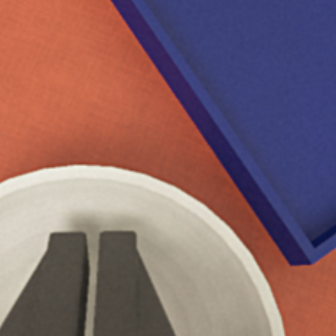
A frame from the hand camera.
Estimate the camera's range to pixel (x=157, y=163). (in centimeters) Approximately 15 cm.
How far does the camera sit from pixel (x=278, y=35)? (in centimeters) Depth: 17 cm.
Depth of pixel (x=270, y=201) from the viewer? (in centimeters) Estimated at 14 cm.
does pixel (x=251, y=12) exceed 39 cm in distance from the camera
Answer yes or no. no
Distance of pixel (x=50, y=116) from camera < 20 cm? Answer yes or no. yes
